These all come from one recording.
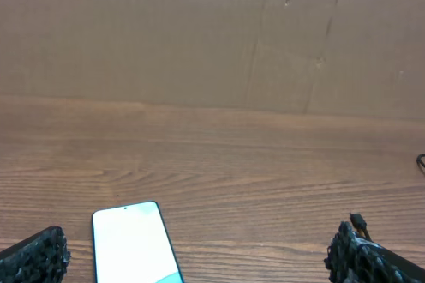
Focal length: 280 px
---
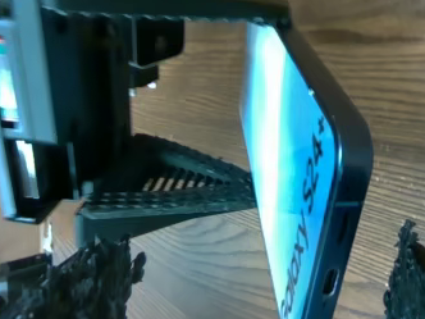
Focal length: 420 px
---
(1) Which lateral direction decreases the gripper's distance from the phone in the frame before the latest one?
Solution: Left
